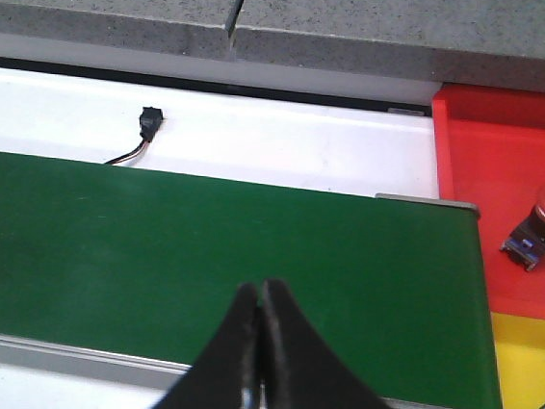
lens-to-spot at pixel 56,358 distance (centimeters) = 31.7
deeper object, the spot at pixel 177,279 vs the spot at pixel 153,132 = spot at pixel 153,132
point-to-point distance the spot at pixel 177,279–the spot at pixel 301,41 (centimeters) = 26.4
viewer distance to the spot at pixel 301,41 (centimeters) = 45.8
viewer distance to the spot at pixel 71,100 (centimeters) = 52.6
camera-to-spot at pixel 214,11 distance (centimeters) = 47.1
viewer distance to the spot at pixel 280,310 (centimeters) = 9.8
